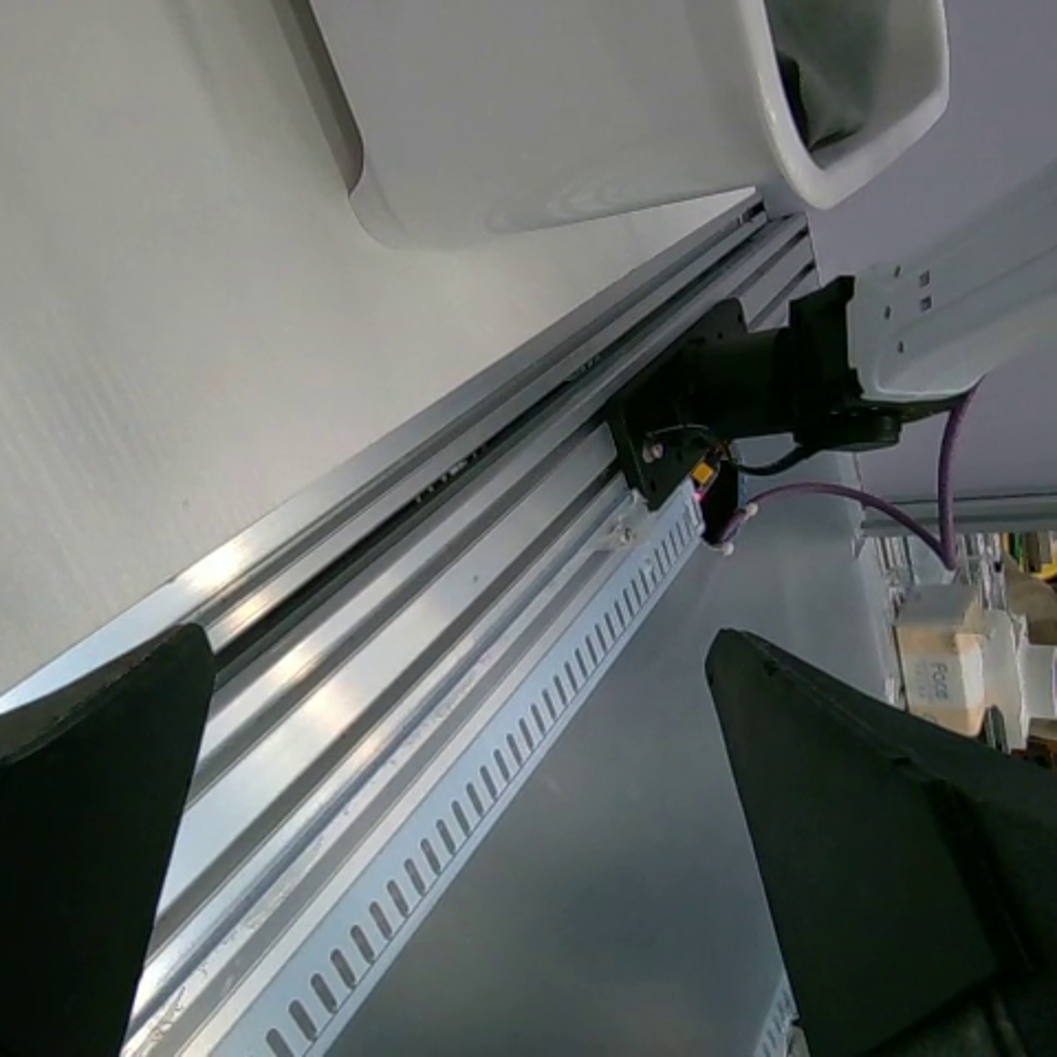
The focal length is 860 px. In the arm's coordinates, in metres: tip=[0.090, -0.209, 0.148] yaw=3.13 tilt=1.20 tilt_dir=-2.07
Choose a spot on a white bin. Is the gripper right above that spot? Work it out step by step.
White bin: at (509, 115)
Spot straight below the gripper: (73, 632)
Offset right in the image ≈ 0.087 m
Offset up in the image ≈ 0.164 m
Image right, in the arm's axes = (cos(yaw), sin(yaw)) = (cos(3.13), sin(3.13)) = (-1.000, 0.012)
Image up, in the arm's axes = (-sin(yaw), cos(yaw)) = (-0.012, -1.000)
Move = offset right × image right + offset up × image up = 0.087 × (-1.000, 0.012) + 0.164 × (-0.012, -1.000) = (-0.089, -0.163) m
Target = tip + move = (0.090, -0.209) + (-0.089, -0.163) = (0.001, -0.372) m
Length of the move = √((-0.089)² + (-0.163)²) = 0.186 m
Lined up (within 0.02 m)? 0.186 ≥ 0.02, so no
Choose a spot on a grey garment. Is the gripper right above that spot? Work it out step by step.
Grey garment: at (829, 42)
Spot straight below the gripper: (73, 632)
Offset right in the image ≈ 0.189 m
Offset up in the image ≈ 0.217 m
Image right, in the arm's axes = (cos(yaw), sin(yaw)) = (cos(3.13), sin(3.13)) = (-1.000, 0.012)
Image up, in the arm's axes = (-sin(yaw), cos(yaw)) = (-0.012, -1.000)
Move = offset right × image right + offset up × image up = 0.189 × (-1.000, 0.012) + 0.217 × (-0.012, -1.000) = (-0.192, -0.215) m
Target = tip + move = (0.090, -0.209) + (-0.192, -0.215) = (-0.102, -0.424) m
Length of the move = √((-0.192)² + (-0.215)²) = 0.288 m
Lined up (within 0.02 m)? 0.288 ≥ 0.02, so no
